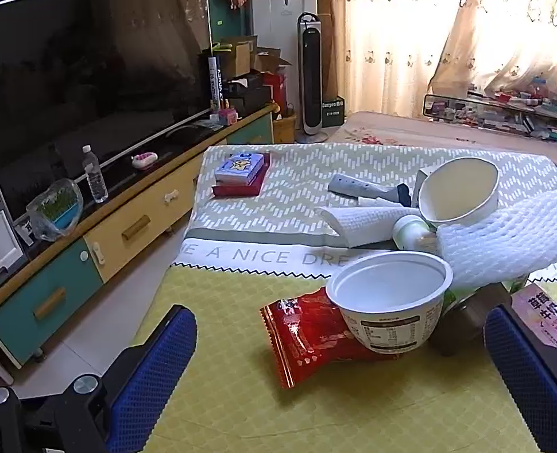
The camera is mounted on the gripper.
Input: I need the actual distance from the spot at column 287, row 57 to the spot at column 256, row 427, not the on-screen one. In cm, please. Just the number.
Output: 257.0
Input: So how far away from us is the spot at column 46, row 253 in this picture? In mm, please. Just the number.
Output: 1038
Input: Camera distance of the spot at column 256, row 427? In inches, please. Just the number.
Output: 8.9
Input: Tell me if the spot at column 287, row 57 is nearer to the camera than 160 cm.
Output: no
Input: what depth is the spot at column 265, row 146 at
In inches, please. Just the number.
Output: 23.4
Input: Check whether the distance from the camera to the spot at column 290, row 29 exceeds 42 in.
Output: yes
